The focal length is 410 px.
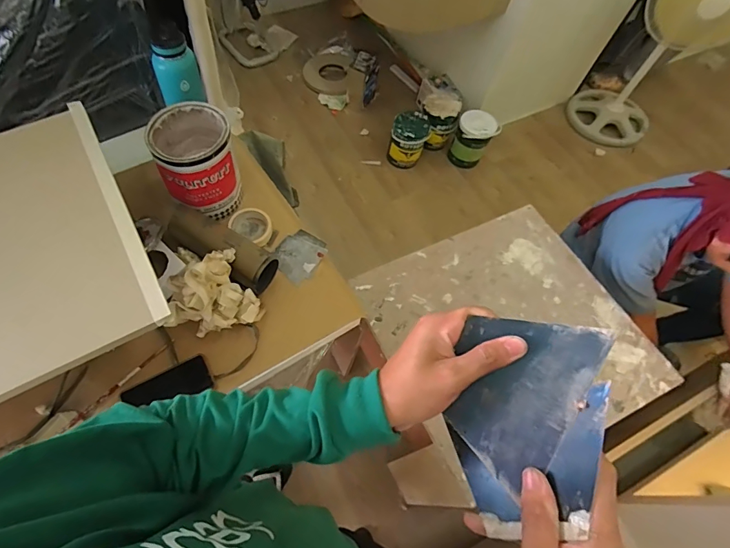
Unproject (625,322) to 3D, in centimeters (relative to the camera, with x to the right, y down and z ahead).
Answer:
(64.4, 12.1, 112.0)

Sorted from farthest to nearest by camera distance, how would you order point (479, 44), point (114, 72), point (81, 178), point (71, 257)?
point (479, 44) > point (71, 257) > point (81, 178) > point (114, 72)

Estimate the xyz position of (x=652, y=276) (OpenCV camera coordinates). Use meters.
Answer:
(0.751, 0.006, 1.188)

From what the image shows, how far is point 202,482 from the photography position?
14.36 inches

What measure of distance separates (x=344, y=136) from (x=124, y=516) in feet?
6.880

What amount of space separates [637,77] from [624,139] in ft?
0.972

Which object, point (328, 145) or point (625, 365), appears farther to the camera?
point (328, 145)

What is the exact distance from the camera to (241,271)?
79.2 centimetres

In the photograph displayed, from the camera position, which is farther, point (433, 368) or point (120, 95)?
point (120, 95)

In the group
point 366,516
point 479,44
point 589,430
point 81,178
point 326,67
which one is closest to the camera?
point 589,430

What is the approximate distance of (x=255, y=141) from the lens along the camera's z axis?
109.1 centimetres

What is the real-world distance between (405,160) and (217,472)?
1.853m

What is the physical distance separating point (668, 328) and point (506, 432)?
1.567 m

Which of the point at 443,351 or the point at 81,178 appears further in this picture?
the point at 81,178

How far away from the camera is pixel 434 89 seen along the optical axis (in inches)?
83.64

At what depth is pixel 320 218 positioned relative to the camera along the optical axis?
1889 mm

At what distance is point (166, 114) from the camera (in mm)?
808

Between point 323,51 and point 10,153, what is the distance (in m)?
2.045

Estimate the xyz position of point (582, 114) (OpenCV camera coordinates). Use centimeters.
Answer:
(112.9, -84.3, 232.6)

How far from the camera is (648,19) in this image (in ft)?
6.476

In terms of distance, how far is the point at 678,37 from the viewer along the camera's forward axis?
79.43 inches

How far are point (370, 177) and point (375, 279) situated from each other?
1.099m

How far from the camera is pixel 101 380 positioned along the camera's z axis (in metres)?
0.736
